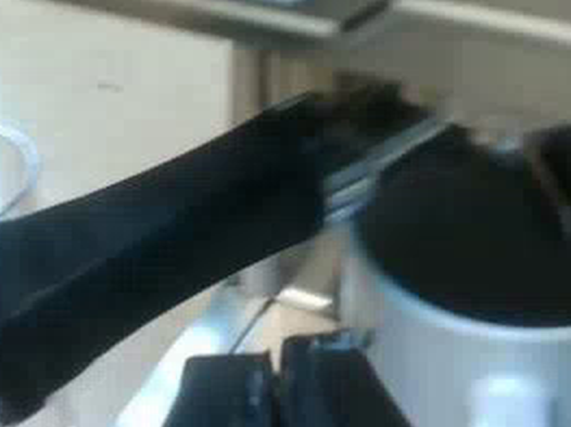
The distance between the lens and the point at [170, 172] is 0.24 metres.
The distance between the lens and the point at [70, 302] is 0.22 metres.
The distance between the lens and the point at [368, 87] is 0.25 metres.
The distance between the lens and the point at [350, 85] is 0.26 metres.
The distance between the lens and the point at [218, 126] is 0.58 metres.
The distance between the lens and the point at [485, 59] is 0.20 metres.
